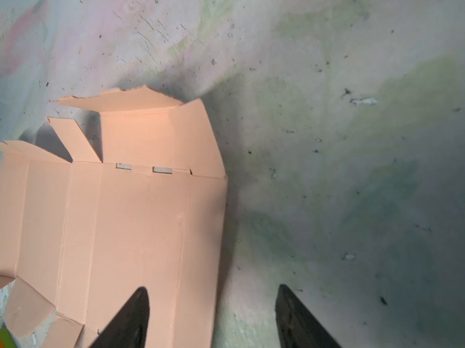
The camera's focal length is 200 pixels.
Robot self-check: advance 0.052 m in gripper direction; still short of the paper box at <112, 226>? -> Yes
Operator question: is the paper box at <112, 226> on the right of the gripper? -> No
